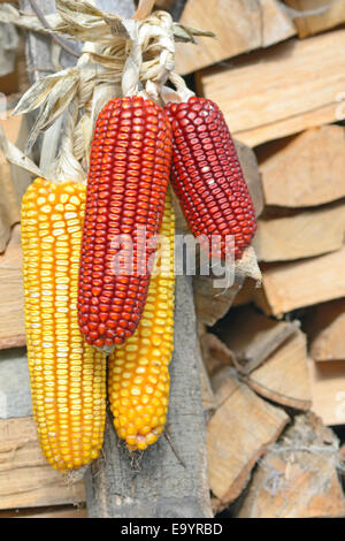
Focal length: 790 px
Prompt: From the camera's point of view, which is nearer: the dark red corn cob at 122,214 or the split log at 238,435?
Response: The dark red corn cob

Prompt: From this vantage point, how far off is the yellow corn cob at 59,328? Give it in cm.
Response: About 53.1 centimetres

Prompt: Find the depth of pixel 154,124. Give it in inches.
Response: About 20.2 inches

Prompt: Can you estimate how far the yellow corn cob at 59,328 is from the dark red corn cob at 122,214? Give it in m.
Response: About 0.090 metres

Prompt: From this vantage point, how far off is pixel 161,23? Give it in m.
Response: About 0.540 metres

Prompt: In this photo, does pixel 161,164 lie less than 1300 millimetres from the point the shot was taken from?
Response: Yep

